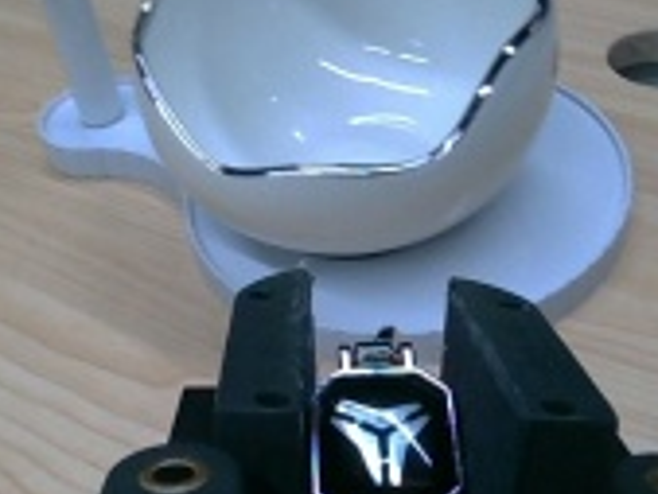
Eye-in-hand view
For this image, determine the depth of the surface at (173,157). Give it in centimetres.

~26.7 cm

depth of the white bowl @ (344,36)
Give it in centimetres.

~32.9 cm

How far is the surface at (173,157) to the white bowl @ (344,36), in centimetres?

~9.7 cm

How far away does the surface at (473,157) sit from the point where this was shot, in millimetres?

~249 mm

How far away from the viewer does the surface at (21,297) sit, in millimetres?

~322 mm

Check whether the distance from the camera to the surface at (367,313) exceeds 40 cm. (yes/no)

No

